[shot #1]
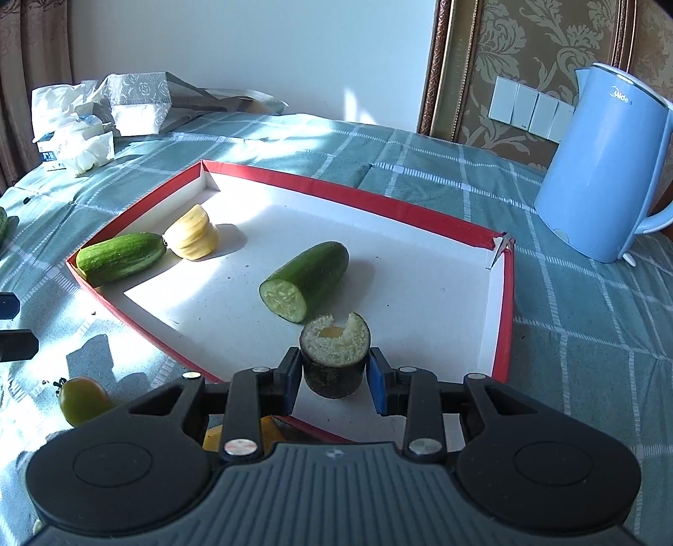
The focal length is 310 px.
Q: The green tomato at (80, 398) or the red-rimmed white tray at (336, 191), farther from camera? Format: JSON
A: {"answer": "red-rimmed white tray"}
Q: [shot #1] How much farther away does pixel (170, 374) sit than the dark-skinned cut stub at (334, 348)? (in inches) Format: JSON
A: {"answer_in": 1.5}
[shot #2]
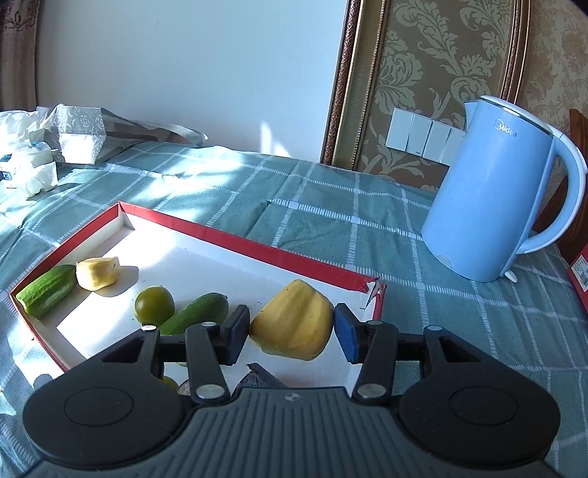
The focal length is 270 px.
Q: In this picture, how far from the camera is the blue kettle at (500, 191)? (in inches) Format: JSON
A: {"answer_in": 10.2}
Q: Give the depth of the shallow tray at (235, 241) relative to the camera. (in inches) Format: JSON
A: {"answer_in": 10.4}
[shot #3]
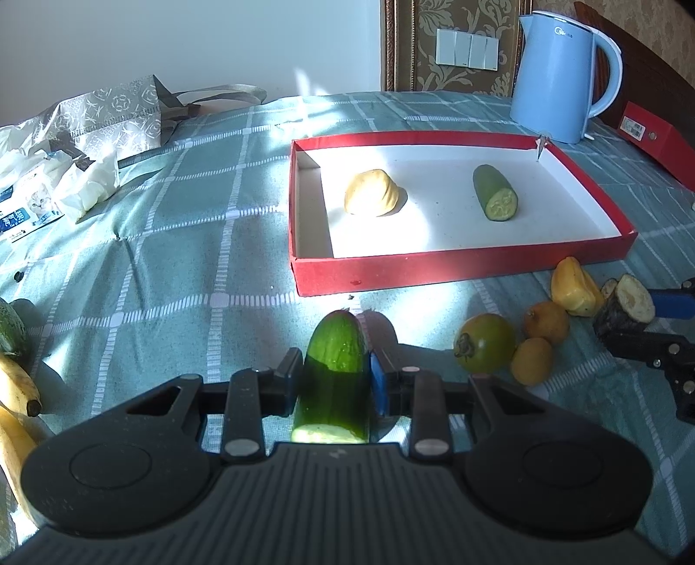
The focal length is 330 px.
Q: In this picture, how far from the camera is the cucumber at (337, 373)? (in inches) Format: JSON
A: {"answer_in": 5.0}
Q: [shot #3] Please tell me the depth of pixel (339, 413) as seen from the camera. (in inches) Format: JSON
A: {"answer_in": 4.5}
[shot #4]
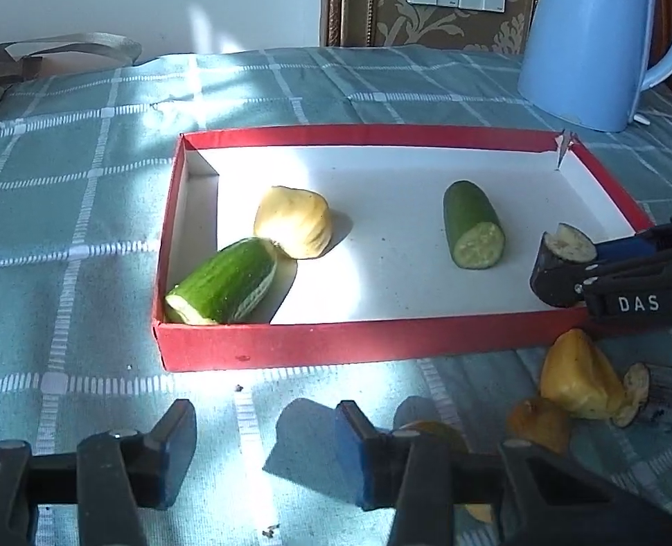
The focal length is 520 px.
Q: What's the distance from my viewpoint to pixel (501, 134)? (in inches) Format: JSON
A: {"answer_in": 15.3}
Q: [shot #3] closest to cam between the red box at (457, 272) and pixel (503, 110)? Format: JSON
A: {"answer": "red box at (457, 272)"}
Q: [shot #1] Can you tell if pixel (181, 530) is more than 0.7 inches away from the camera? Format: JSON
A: {"answer": true}
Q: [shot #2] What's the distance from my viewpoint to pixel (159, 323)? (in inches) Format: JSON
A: {"answer_in": 7.6}
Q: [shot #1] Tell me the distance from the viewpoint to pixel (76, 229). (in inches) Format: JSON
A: {"answer_in": 10.4}
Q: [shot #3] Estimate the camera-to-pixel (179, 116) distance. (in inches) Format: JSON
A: {"answer_in": 20.0}
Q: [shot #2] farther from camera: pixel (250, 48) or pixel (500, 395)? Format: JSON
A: {"answer": "pixel (250, 48)"}
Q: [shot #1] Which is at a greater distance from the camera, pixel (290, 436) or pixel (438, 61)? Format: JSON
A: {"answer": "pixel (438, 61)"}
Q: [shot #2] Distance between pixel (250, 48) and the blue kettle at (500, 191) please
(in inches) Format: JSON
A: {"answer_in": 23.2}
